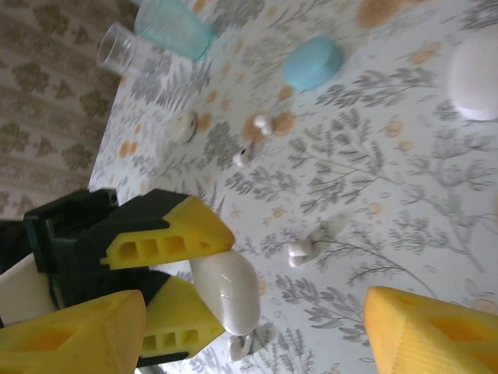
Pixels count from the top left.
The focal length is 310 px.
Question: Figure out whether the spare white case at pixel [475, 74] lies left or right of the hand. Use a full sentence.
Answer: In the photo, the spare white case at pixel [475, 74] is found to the right of the gripper.

Question: The blue case at pixel [313, 63], left or right of the fingertips, and how much? Give it in mm. Use a full sentence.
Answer: To be in line with the blue case at pixel [313, 63], the fingertips should slide 60 millimetres to the right.

Question: Would the jaws have to travel up or down in the wrist-cam image to be aimed directly at the blue case at pixel [313, 63]? Use a full sentence.
Answer: In the wrist camera image, pointing straight at the blue case at pixel [313, 63] requires the gripper to move up.

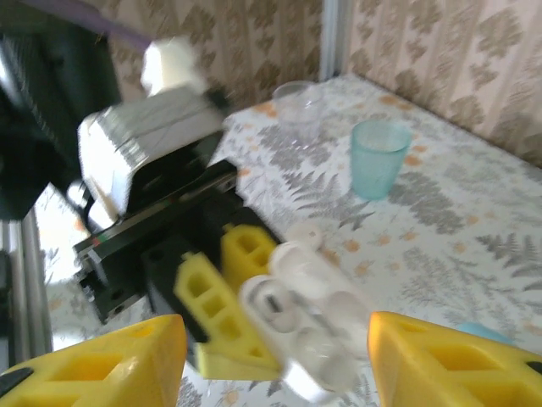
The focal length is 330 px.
Question: Figure out whether the case at pixel [313, 314] lies left or right of the hand. Use a full sentence.
Answer: In the photo, the case at pixel [313, 314] is found to the right of the gripper.

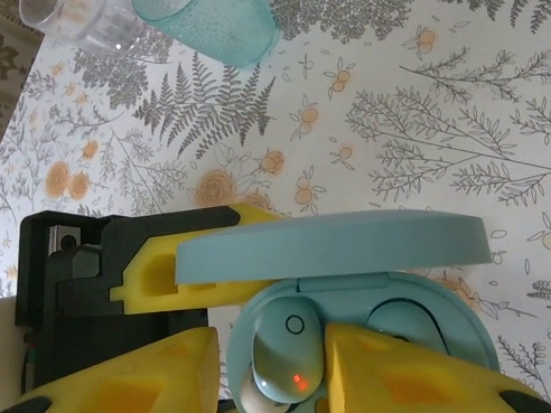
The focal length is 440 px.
Question: Figure out whether the open charging case at pixel [354, 246] lies left or right of the hand. Use a full sentence.
Answer: In the photo, the open charging case at pixel [354, 246] is found to the right of the gripper.

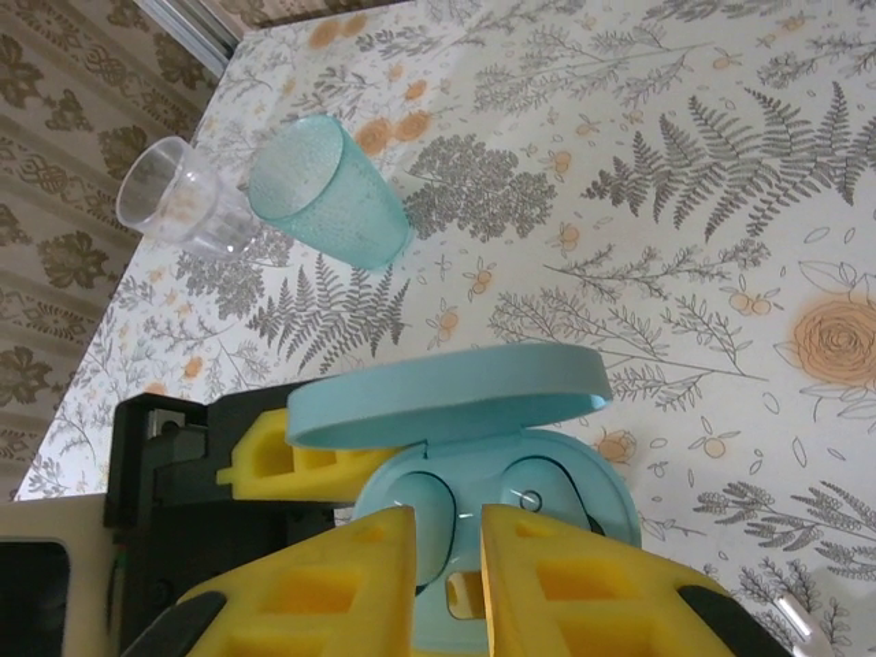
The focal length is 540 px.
Question: Figure out whether the case at pixel [609, 500] lies left or right of the hand. Use a full sentence.
Answer: In the photo, the case at pixel [609, 500] is found to the right of the gripper.

